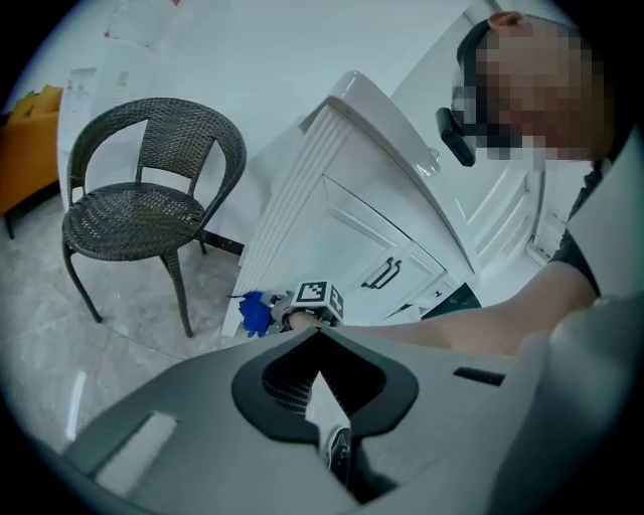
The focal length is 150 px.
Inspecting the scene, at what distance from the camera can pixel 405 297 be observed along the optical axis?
567 millimetres

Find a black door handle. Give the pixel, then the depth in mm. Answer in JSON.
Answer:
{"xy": [382, 275], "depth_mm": 401}

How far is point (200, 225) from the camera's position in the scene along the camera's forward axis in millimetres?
324

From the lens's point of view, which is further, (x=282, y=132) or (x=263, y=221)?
(x=282, y=132)

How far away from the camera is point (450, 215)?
29.7cm

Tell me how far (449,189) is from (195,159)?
0.78 m

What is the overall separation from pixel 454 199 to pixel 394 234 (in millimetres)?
164

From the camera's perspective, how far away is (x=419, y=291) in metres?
0.56

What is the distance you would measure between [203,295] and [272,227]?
1.958ft

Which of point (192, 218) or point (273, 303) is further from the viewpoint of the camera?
point (192, 218)

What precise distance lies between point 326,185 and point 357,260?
7.94 inches

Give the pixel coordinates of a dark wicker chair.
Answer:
[150, 201]

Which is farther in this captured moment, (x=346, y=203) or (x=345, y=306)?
(x=345, y=306)

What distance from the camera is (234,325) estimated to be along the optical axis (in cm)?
47.1

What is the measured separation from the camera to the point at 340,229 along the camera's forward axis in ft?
0.99

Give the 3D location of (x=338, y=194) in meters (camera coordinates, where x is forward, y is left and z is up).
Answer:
(0.253, -0.029, 0.106)

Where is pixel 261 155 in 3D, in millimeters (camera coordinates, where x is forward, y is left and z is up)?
(574, 267, 443)

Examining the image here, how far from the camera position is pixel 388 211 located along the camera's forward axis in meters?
0.29

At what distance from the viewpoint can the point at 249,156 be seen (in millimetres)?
566
